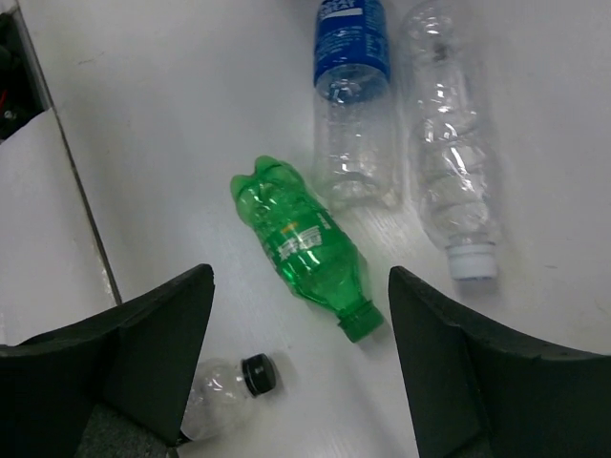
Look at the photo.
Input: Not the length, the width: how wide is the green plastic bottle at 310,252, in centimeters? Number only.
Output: 5.6
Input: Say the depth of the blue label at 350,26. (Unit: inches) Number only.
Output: 11.6
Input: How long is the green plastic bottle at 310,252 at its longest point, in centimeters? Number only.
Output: 15.2
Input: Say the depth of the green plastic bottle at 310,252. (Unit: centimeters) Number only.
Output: 26.8
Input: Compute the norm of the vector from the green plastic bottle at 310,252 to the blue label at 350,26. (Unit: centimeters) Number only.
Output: 18.2
